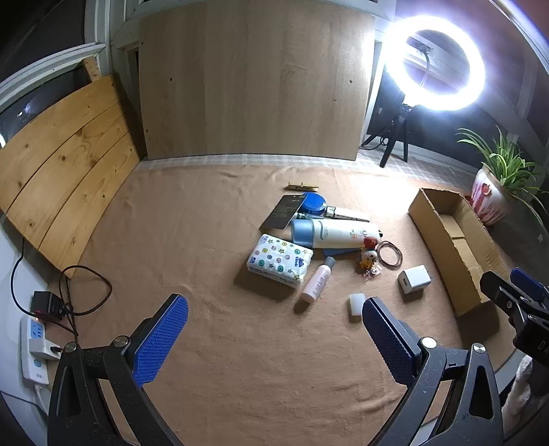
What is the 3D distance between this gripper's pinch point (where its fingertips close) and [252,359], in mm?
145

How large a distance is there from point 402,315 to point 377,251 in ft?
0.382

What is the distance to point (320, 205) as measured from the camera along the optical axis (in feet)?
1.212

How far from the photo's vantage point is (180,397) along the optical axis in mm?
174

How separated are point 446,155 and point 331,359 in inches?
35.78

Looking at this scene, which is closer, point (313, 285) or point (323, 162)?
point (313, 285)

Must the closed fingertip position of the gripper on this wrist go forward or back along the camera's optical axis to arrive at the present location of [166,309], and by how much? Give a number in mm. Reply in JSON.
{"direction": "back", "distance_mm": 44}

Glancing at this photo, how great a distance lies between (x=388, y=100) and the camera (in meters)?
0.456

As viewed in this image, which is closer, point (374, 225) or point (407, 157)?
point (374, 225)

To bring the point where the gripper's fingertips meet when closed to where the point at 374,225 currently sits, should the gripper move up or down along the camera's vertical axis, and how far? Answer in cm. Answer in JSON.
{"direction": "up", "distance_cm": 4.7}

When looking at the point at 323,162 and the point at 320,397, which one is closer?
the point at 320,397

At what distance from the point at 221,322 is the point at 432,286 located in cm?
34.2

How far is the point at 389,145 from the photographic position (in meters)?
0.486

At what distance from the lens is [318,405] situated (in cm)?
18.1

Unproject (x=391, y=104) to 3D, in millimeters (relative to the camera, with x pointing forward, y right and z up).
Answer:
(453, 327, 368)

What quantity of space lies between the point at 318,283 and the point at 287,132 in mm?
368

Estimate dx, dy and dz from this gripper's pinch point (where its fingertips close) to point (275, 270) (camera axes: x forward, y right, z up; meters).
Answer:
(0.135, -0.001, -0.012)

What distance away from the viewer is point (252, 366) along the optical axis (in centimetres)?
21.1

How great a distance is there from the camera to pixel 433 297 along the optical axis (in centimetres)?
27.1

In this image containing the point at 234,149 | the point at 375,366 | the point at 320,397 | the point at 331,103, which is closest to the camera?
the point at 320,397

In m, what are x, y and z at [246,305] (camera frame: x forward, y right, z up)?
(0.261, -0.038, -0.093)

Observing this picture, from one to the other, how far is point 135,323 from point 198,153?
1.366ft

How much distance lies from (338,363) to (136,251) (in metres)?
0.345

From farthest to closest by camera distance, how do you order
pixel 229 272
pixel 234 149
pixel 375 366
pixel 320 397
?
pixel 234 149 → pixel 229 272 → pixel 375 366 → pixel 320 397

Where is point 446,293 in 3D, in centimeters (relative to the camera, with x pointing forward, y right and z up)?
(27.5, 30.4, -10.6)

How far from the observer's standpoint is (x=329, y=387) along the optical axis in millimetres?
196

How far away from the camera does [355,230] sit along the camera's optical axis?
310 millimetres
